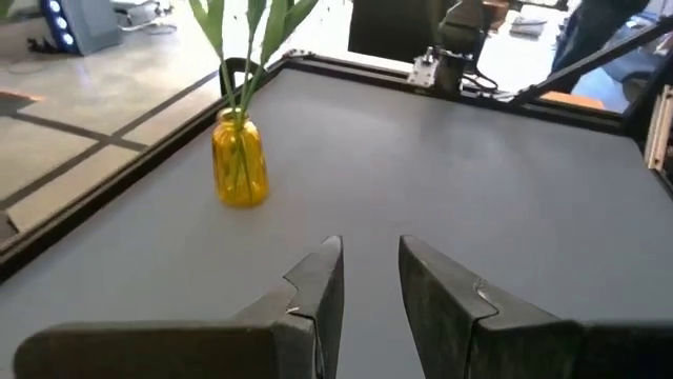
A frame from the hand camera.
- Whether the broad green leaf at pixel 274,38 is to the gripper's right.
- No.
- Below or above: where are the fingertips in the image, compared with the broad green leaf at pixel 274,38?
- In the image, the fingertips are below the broad green leaf at pixel 274,38.
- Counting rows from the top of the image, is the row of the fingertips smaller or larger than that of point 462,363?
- The row number is smaller for the fingertips.
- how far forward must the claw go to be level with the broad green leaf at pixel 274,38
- It's 23.6 centimeters.
